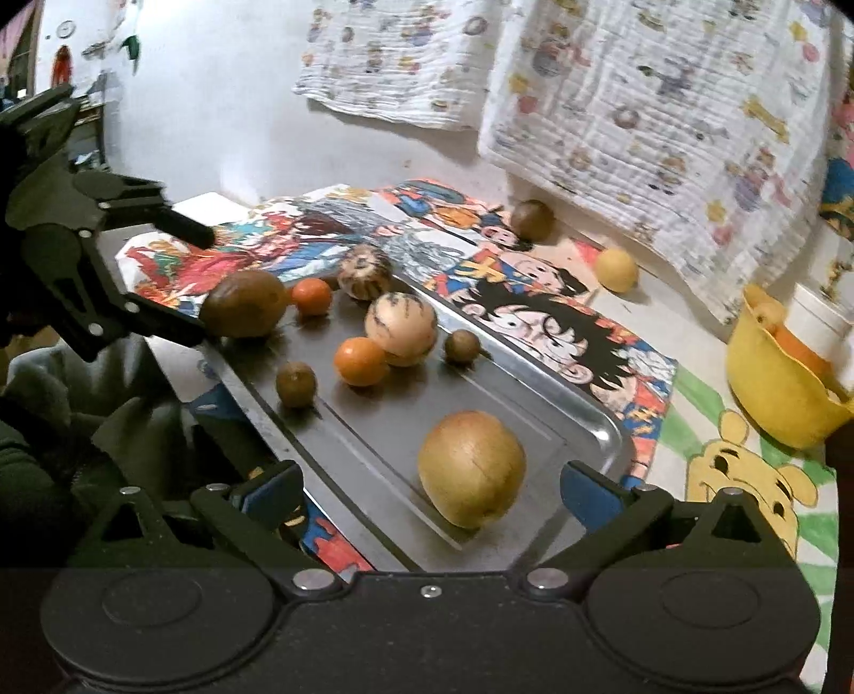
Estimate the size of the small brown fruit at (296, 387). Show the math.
True size ≈ 2.8 cm
Opposite edges: (296, 362), (296, 408)
Apparent size = 408 - 362 = 46 px
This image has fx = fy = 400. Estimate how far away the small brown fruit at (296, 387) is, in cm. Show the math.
Depth = focal length × true size / apparent size = 400 × 2.8 / 46 = 24.3 cm
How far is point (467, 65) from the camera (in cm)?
47.3
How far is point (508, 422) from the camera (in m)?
0.274
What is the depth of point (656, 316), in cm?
45.7
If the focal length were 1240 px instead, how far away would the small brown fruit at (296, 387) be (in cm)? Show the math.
Depth = focal length × true size / apparent size = 1240 × 2.8 / 46 = 75.5 cm
